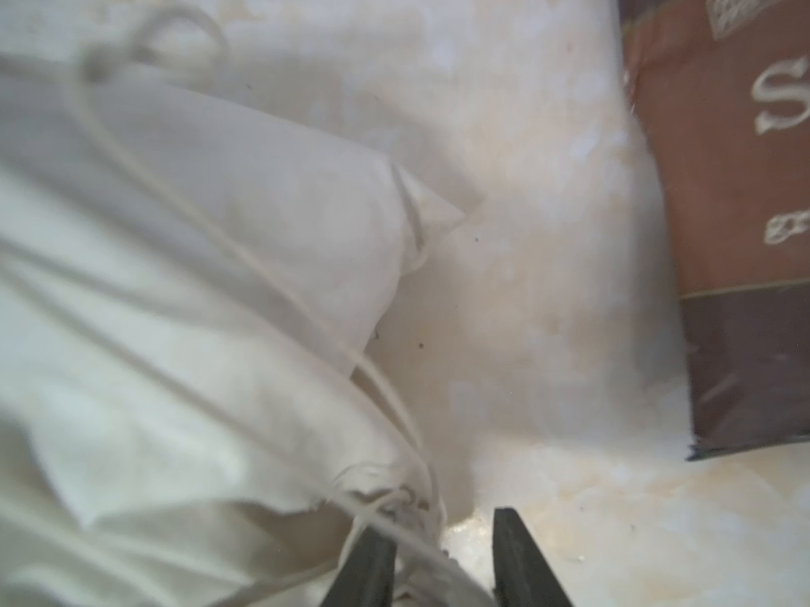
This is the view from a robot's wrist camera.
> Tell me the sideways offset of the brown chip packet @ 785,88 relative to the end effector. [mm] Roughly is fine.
95 millimeters right.
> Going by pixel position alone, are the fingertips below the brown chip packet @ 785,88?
Yes.
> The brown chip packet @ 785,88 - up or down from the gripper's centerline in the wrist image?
Up.
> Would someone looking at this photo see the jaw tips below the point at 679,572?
No.
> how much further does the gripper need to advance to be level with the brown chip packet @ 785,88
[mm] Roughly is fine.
52 millimeters.
